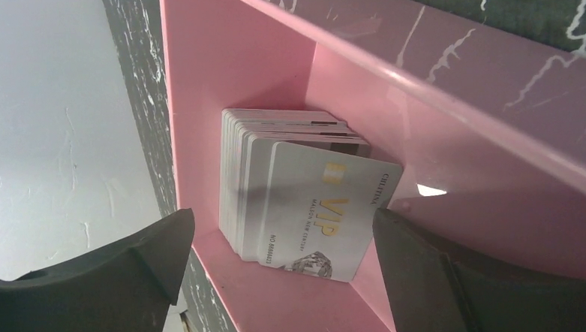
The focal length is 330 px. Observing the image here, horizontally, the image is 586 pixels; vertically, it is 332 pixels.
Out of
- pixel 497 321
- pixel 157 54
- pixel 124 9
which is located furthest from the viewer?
pixel 124 9

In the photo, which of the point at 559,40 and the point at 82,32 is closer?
the point at 559,40

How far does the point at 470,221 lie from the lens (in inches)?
4.65

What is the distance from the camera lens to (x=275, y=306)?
16.7 centimetres

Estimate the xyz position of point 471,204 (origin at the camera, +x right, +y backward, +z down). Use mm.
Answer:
(64, -116, 14)

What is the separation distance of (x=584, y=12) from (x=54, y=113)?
2.391ft

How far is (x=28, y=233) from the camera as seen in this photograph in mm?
586

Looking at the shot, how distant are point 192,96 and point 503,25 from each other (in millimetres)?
116

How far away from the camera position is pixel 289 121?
15.1 cm

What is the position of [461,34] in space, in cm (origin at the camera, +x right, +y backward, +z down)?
(4.6, -9.0, -3.6)

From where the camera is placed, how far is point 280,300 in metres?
0.170

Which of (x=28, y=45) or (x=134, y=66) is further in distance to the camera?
(x=28, y=45)

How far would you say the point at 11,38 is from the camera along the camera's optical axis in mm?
554

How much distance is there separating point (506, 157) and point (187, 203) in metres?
0.147

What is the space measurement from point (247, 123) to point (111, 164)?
2.026 ft

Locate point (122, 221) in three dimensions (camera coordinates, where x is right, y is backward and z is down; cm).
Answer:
(-36.0, -67.4, 11.8)

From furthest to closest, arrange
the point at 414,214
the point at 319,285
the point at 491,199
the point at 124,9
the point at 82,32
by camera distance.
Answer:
the point at 82,32
the point at 124,9
the point at 319,285
the point at 414,214
the point at 491,199

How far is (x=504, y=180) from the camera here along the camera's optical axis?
0.346 feet

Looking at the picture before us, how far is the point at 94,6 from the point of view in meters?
0.615

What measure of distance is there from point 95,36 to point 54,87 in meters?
0.124

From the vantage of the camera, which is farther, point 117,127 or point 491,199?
point 117,127

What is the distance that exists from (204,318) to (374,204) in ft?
1.828

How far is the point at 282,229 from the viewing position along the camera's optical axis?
0.164 m
